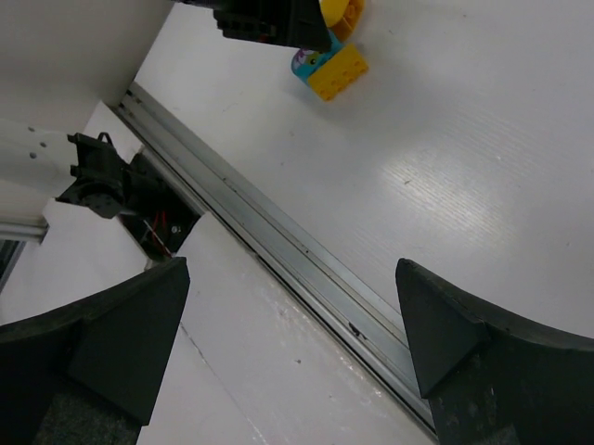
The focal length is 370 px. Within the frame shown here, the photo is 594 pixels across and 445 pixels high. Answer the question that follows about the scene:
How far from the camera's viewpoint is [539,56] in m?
0.324

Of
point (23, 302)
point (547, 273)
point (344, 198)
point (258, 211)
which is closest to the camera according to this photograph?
point (547, 273)

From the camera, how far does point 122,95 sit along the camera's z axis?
72.6 centimetres

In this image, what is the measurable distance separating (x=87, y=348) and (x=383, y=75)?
39.7cm

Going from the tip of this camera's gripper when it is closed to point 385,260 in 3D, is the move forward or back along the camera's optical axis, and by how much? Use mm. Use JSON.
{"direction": "forward", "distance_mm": 219}

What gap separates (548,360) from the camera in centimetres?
5.6

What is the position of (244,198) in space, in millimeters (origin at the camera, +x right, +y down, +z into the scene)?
(-81, -28, 486)

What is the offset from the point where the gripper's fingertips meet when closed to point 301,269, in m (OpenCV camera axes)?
(0.001, 0.039, 0.278)

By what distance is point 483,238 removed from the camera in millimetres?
324

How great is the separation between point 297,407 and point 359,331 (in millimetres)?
108

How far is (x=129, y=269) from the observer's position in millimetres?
585

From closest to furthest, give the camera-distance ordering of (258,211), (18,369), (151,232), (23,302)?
(18,369) → (258,211) → (151,232) → (23,302)

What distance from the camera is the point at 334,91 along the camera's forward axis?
0.422m

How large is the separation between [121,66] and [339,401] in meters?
0.701

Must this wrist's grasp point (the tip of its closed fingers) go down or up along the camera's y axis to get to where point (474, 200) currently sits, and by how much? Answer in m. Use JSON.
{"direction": "up", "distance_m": 0.037}

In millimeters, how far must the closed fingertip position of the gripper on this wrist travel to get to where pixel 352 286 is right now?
249

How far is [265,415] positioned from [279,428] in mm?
22

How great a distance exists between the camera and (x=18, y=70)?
0.599 metres

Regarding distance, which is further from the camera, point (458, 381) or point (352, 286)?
point (352, 286)

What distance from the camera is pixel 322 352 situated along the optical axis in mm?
383

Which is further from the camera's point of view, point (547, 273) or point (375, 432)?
point (375, 432)

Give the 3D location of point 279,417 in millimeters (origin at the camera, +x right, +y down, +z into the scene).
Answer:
(-28, 219, 400)

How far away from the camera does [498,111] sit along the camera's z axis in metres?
0.335

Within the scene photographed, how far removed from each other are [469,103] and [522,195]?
0.103 meters

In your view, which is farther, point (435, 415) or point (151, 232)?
point (151, 232)

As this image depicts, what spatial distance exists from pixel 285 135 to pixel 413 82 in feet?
0.539

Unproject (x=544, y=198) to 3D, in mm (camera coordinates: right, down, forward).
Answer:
(202, -18, 305)
